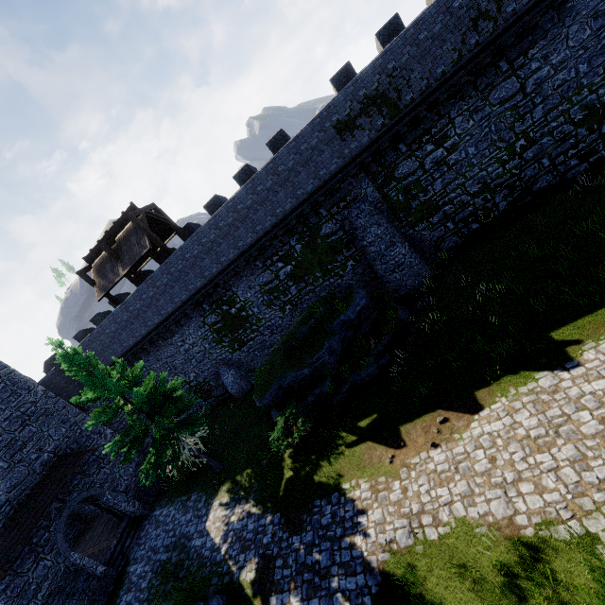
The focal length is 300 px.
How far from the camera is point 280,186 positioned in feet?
52.0

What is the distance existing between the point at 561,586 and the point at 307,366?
10473 mm

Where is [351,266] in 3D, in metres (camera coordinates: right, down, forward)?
(2.94, -2.20, 18.30)

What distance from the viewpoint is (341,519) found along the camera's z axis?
10.2 m

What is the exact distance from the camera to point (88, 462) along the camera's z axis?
1873 cm

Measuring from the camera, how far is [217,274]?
61.1 ft

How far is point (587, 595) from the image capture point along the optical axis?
5.69 metres

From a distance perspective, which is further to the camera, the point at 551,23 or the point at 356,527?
the point at 551,23

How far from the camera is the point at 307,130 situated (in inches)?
571

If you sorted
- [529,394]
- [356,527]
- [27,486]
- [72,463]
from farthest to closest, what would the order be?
[72,463], [27,486], [356,527], [529,394]

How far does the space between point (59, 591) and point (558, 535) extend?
21470mm

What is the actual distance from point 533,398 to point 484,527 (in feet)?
12.6

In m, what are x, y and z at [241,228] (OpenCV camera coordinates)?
(-3.44, -4.19, 17.06)

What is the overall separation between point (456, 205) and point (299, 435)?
14151 millimetres

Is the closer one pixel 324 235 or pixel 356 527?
pixel 356 527

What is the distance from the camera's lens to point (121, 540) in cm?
1827

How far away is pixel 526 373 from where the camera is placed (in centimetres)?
969

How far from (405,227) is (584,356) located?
1028 centimetres

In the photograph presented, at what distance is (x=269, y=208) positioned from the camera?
53.9 ft

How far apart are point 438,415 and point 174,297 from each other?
16.4 meters

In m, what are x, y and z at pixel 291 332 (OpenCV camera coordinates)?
(-0.60, 1.63, 16.56)

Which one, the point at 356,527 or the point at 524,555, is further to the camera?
the point at 356,527

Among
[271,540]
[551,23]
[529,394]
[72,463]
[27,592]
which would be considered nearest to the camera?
[529,394]
